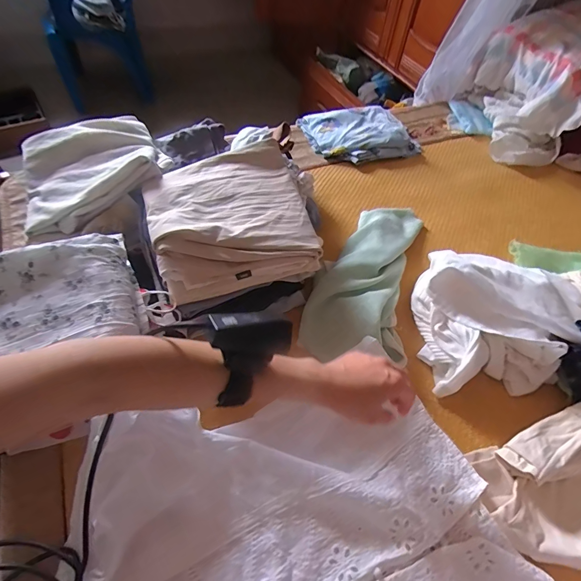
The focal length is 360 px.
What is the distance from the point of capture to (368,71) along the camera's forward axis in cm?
154.2

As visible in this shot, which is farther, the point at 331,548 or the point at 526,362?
the point at 526,362

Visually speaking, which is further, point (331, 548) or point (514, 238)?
point (514, 238)

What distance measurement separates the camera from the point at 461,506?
419mm

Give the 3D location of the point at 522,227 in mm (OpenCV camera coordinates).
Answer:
(480, -131, 747)

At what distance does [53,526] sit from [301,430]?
0.28 metres

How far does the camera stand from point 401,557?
387 mm

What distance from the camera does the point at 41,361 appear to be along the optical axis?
23.3 cm

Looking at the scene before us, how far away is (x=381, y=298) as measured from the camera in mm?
539

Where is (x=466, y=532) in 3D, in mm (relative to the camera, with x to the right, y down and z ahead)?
(200, 275, 411)

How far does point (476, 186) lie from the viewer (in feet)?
2.65

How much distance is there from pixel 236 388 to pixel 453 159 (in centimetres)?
82.7

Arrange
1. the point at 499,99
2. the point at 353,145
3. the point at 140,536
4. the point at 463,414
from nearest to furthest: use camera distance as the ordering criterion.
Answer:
the point at 140,536
the point at 463,414
the point at 353,145
the point at 499,99

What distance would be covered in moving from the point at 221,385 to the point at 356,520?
0.25 meters

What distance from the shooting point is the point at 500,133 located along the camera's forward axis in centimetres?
93.2

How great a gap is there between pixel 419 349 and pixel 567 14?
976 mm

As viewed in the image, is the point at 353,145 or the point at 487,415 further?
the point at 353,145

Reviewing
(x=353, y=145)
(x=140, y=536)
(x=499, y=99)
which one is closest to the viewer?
(x=140, y=536)

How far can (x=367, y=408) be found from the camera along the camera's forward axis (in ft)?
1.20

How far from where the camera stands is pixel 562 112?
0.81 metres

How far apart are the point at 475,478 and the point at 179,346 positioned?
387 millimetres

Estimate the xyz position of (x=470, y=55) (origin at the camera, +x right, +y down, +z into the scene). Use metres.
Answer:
(0.495, -0.647, 0.994)

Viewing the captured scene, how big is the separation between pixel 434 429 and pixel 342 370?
19.8cm
